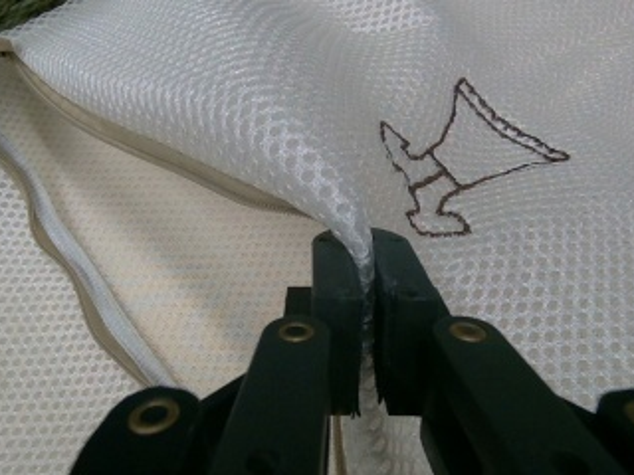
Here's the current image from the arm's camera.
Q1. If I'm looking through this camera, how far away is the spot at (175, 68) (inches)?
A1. 5.8 in.

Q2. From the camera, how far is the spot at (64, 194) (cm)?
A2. 19.1 cm.

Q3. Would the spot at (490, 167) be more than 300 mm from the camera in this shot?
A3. No.

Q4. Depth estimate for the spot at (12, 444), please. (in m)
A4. 0.147 m.

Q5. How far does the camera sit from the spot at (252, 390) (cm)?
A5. 6.1 cm.

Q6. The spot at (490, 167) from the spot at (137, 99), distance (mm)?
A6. 148 mm.

